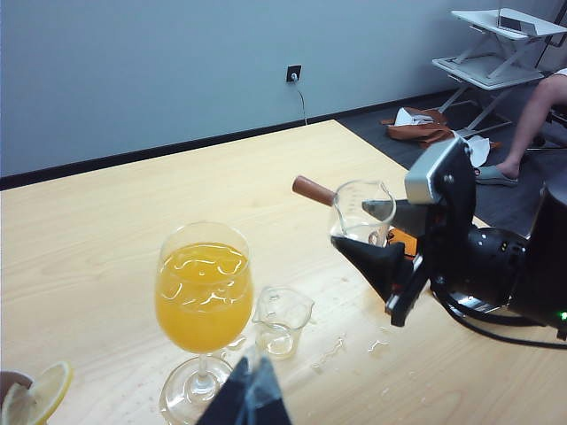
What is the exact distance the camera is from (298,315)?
505 mm

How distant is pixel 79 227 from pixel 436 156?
490 mm

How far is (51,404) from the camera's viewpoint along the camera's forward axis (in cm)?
28.9

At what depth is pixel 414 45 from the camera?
9.194 ft

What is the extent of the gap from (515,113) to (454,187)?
3.571 meters

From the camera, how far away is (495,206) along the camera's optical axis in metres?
2.248

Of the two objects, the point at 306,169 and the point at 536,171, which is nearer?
the point at 306,169

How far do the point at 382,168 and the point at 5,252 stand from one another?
0.643 metres

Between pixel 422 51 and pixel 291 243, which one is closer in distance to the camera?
pixel 291 243

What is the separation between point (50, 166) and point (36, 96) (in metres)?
0.343

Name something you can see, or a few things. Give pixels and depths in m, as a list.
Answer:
- brown wooden peg handle [314, 190]: 0.399 m

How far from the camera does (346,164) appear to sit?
0.808 metres

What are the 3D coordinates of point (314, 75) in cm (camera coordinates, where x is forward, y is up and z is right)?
(245.8, 84.2, 14.0)

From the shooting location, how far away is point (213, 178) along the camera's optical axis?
70.8cm

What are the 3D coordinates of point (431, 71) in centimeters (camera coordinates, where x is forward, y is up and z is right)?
(309.5, 109.1, 107.9)

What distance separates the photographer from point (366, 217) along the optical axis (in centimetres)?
37.9

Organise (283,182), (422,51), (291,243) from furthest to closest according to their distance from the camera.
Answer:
(422,51) → (283,182) → (291,243)

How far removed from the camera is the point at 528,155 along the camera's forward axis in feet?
9.212
